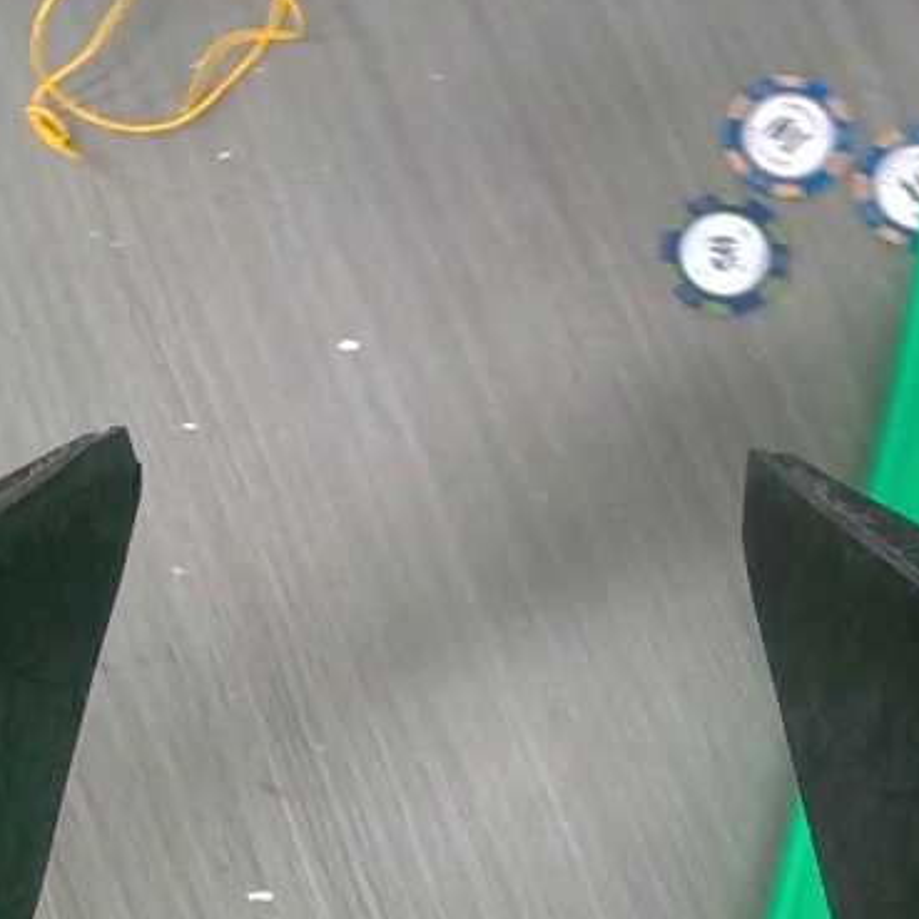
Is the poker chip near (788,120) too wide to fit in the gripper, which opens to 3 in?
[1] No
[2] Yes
[1]

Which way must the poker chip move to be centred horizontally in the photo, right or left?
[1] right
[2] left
[2]

